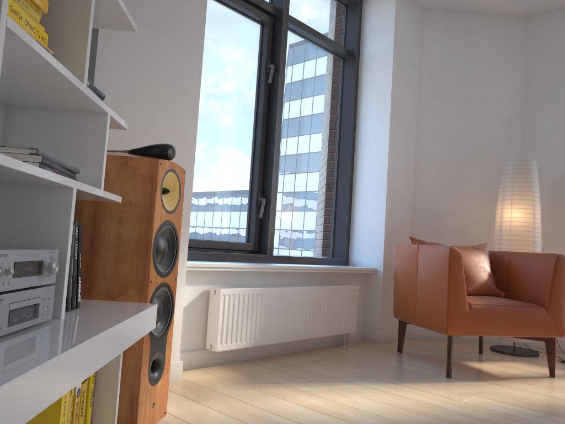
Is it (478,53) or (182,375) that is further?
(478,53)

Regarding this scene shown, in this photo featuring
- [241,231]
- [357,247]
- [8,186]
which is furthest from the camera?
[357,247]

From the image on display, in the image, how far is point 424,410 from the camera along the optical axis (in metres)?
2.29

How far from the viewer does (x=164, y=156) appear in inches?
73.7

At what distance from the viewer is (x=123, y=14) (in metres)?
1.58

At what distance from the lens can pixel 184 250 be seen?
256cm

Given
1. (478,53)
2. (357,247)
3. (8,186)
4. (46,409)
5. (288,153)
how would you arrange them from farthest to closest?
(478,53) → (357,247) → (288,153) → (8,186) → (46,409)

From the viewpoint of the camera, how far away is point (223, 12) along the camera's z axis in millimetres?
3371

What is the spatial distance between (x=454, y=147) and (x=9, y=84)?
153 inches

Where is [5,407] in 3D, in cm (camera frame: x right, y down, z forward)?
(-39, 27, 68)

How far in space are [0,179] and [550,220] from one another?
169 inches

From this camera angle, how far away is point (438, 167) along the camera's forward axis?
14.4 feet

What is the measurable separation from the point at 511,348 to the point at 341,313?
1514mm

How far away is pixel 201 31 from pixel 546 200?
3.30 m

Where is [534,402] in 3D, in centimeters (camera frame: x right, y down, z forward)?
(131, 99, 254)

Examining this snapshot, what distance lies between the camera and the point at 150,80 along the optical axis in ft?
7.94

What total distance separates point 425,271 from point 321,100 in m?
1.76

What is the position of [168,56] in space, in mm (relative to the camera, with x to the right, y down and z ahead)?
(-584, -796, 2498)

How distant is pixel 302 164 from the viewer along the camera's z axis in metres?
3.98

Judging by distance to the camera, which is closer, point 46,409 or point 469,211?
point 46,409

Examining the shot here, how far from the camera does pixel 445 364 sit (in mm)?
3332

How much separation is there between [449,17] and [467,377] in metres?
3.22

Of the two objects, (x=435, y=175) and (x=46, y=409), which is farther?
(x=435, y=175)
